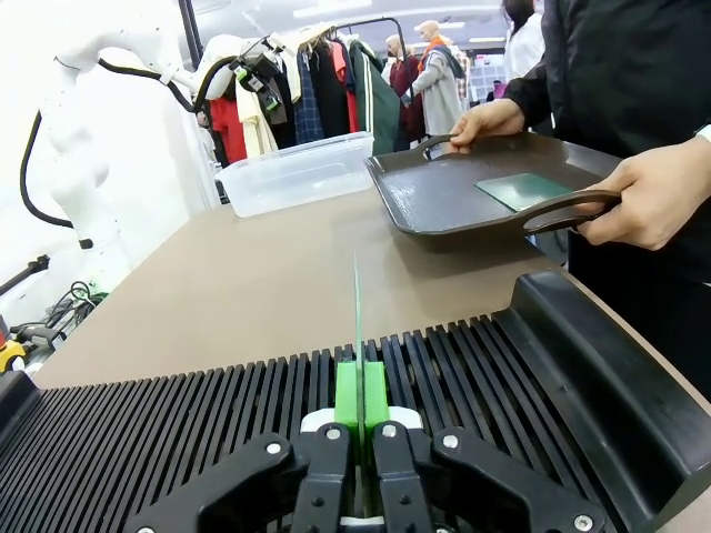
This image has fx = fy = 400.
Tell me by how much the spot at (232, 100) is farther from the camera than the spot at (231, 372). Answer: Estimated 1638 millimeters.
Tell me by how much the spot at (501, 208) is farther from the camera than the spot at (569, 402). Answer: Estimated 208 millimeters.
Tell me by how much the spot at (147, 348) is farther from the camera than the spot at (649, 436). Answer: Estimated 224 millimeters.
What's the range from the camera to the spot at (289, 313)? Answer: Somewhere near 353 millimeters.
